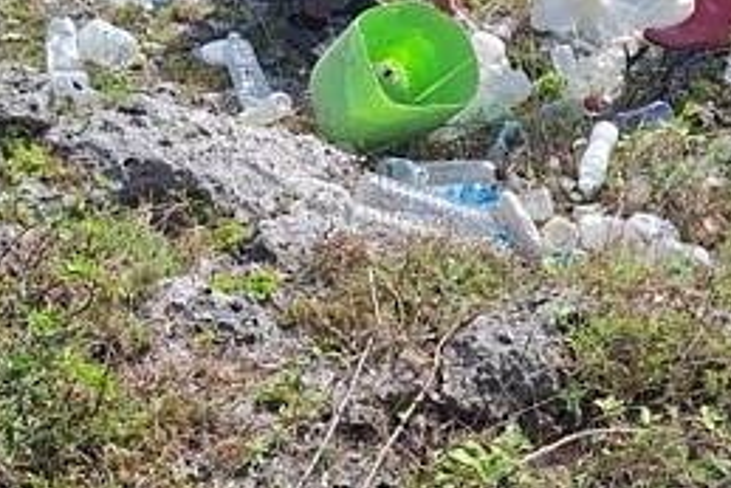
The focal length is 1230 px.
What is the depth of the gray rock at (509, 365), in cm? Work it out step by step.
Edge pixels: (440, 365), (565, 365)
Actual size ≈ 28.2 cm
Size in the image = 565 − 440 = 125 px
Depth = focal length × actual size / size in the image = 1230 × 28.2 / 125 = 277.5 cm
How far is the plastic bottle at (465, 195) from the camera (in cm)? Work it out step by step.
Edge pixels: (430, 190), (501, 190)
Actual size ≈ 22.1 cm
Size in the image = 501 − 430 = 71 px
Depth = focal length × actual size / size in the image = 1230 × 22.1 / 71 = 382.9 cm
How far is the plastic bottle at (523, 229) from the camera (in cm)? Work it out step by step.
Edge pixels: (501, 191), (536, 261)
Actual size ≈ 21.8 cm
Size in the image = √((536 − 501)² + (261 − 191)²) = 78 px
Depth = focal length × actual size / size in the image = 1230 × 21.8 / 78 = 343.8 cm
